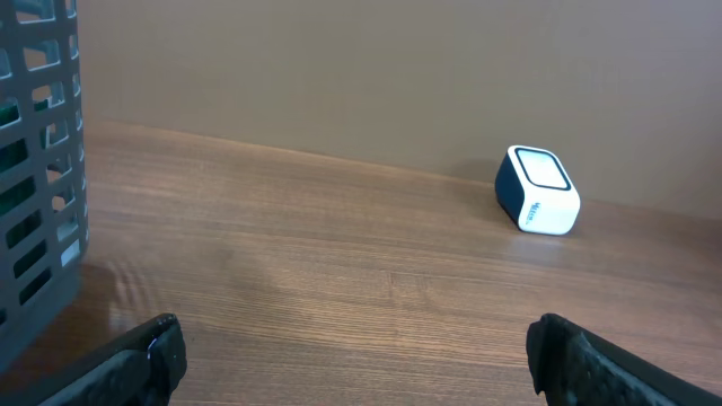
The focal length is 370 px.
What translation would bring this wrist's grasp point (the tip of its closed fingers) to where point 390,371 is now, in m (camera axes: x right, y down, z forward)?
(0.024, 0.100, 0.195)

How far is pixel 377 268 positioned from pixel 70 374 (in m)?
0.34

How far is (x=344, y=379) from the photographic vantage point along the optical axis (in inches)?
10.91

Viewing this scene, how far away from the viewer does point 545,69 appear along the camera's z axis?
0.57m

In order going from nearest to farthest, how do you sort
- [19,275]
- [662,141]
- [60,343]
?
1. [19,275]
2. [60,343]
3. [662,141]

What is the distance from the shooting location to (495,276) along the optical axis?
42.3 centimetres

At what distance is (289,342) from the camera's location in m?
0.30

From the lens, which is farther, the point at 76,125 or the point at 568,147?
the point at 568,147

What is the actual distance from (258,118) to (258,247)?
0.29m

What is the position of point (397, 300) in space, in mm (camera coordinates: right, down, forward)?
(35, 95, 361)

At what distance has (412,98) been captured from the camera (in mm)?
588

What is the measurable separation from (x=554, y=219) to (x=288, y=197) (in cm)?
37.4

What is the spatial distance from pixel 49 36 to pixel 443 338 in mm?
347

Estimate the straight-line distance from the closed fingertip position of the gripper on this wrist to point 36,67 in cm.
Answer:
22.5

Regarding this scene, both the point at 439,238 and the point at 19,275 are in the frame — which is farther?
the point at 439,238

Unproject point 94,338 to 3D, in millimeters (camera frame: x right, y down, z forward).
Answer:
(-198, 100, 267)

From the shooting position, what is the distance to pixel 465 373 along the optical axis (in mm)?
300

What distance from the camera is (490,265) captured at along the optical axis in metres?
0.44

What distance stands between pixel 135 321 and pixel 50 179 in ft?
0.40

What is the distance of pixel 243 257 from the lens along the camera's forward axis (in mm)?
372

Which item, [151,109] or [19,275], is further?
[151,109]

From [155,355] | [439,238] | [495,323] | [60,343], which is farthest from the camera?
[439,238]

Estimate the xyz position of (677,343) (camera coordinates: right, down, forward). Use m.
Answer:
(0.331, 0.147, 0.381)

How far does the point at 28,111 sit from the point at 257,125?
1.396 feet

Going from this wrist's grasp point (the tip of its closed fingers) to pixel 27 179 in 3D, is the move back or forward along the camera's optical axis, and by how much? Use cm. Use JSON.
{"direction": "forward", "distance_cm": 10.6}

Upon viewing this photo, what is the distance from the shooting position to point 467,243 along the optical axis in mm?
475

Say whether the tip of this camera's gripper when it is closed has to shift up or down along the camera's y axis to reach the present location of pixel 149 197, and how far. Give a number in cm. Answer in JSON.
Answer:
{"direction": "up", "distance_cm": 4.1}
